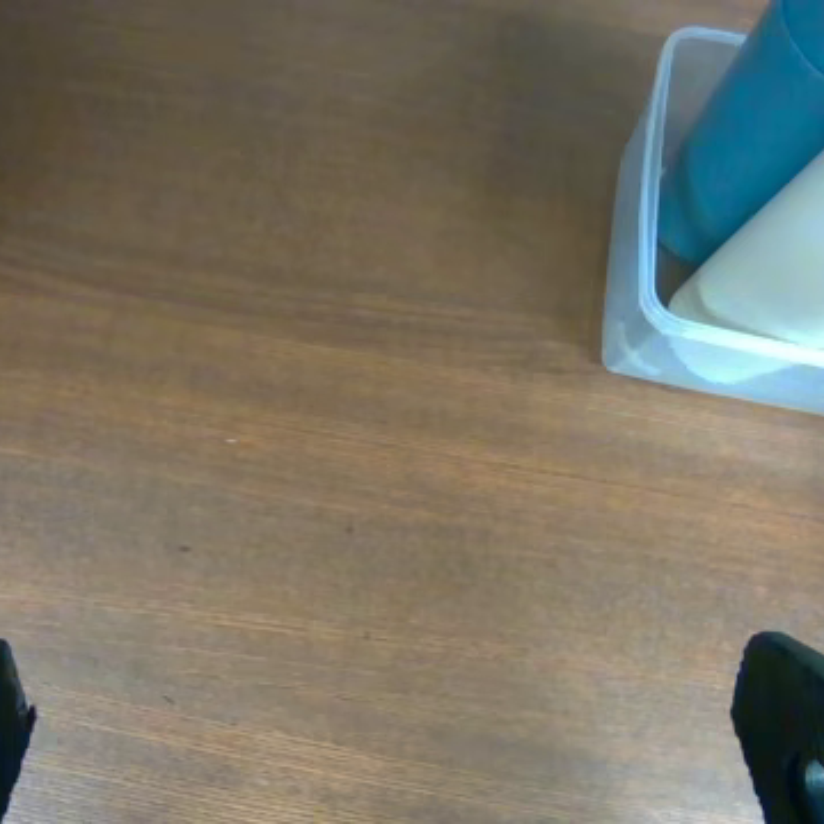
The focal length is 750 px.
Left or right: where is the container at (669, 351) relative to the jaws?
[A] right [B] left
A
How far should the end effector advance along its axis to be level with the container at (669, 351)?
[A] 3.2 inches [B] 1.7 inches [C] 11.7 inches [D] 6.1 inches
C
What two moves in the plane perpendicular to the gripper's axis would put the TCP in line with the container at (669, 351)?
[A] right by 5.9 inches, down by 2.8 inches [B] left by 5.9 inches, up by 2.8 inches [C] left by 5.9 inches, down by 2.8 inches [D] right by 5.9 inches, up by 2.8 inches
A
